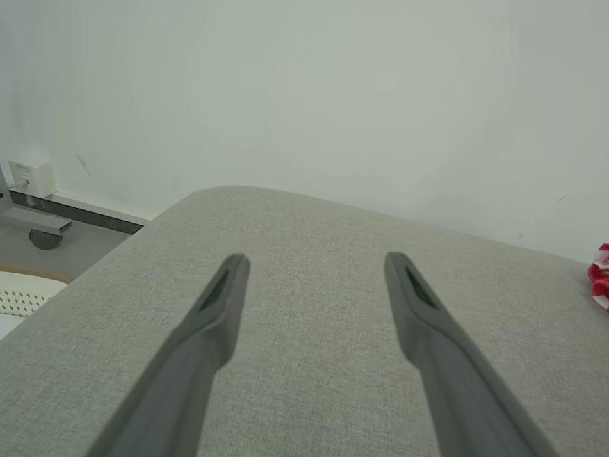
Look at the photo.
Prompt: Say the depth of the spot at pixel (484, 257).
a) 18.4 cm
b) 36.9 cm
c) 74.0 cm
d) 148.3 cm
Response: b)

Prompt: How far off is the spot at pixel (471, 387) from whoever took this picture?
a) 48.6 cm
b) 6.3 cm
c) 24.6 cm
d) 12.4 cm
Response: b)

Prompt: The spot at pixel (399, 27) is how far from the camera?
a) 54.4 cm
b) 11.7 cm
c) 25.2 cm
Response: a)

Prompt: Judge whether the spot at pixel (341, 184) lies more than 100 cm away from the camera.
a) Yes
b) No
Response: b)

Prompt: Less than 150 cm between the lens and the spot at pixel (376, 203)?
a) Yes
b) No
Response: a)

